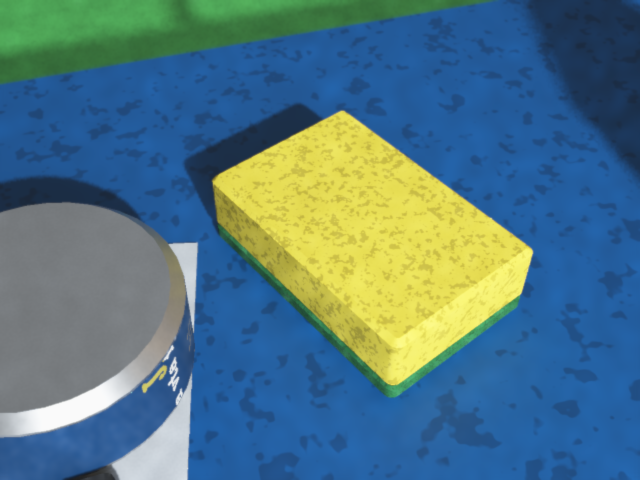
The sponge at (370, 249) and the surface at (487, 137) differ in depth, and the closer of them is the sponge at (370, 249).
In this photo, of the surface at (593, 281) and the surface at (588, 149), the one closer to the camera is the surface at (593, 281).
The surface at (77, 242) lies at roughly 10 inches from the camera.
